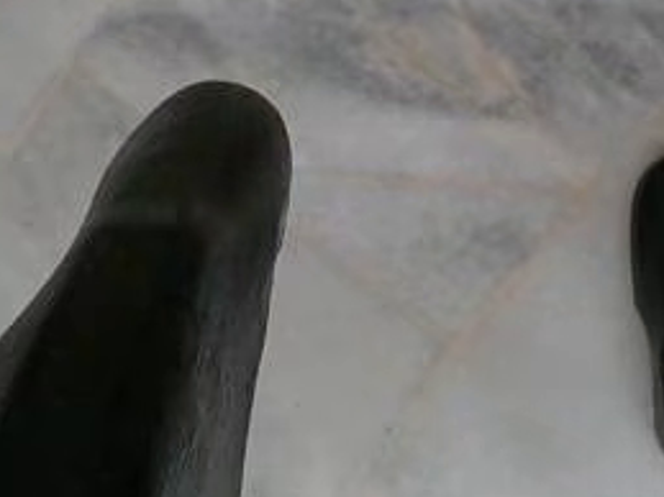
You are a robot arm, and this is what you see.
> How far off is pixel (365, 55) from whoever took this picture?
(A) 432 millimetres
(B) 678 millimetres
(B)
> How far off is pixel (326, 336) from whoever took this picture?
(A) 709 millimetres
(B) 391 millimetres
(A)
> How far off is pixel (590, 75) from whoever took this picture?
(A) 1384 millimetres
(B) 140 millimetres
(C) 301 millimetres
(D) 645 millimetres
(D)
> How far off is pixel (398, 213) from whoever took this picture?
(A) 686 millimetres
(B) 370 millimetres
(A)
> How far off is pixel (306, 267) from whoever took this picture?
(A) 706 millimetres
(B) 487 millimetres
(A)
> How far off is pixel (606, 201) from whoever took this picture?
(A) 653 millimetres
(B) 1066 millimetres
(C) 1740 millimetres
(A)
